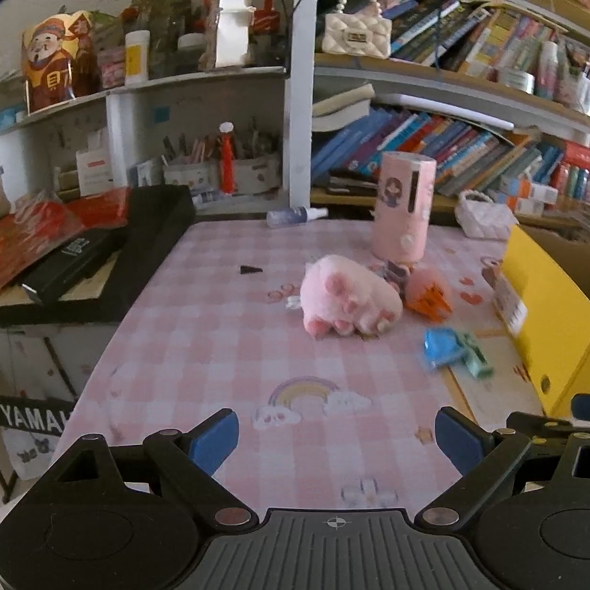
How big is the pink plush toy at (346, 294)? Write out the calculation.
Actual size ≈ 10.3 cm
Edges: (300, 298), (397, 291)
Size in the image = √((397 - 300)² + (298 - 291)²) = 97 px
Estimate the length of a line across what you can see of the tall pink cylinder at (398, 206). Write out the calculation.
Actual size ≈ 8.2 cm
Edges: (375, 203), (430, 211)
Size in the image = √((430 - 375)² + (211 - 203)²) = 56 px
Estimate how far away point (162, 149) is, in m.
0.729
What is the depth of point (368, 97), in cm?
60.3
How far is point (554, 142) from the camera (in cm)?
73.5
